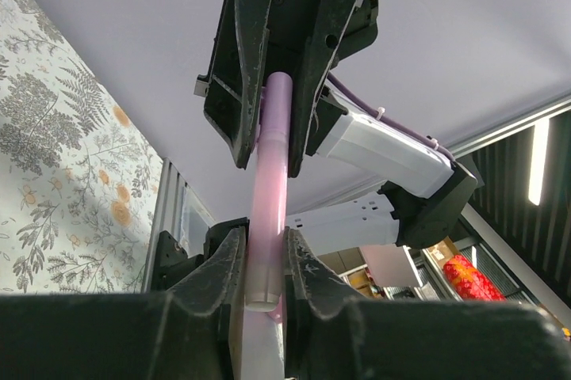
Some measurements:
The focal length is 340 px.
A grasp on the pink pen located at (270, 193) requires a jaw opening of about 14 millimetres.
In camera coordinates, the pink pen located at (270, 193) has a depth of 142 millimetres.
